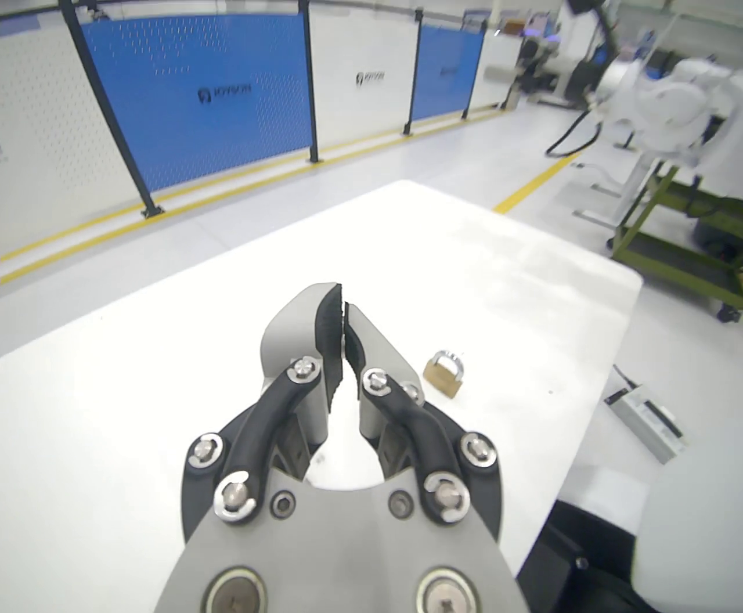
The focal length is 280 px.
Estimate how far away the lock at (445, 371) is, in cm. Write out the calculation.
Physical size: about 4.2 cm
Endpoints: (430, 359), (461, 383)
Apparent size = sqrt((461 - 430)^2 + (383 - 359)^2) = 39 px
Depth = focal length * physical size / apparent size = 280 * 4.2 / 39 = 30.2 cm
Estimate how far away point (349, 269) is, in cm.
49.5
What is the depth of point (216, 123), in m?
1.860
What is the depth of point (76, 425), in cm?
29.3
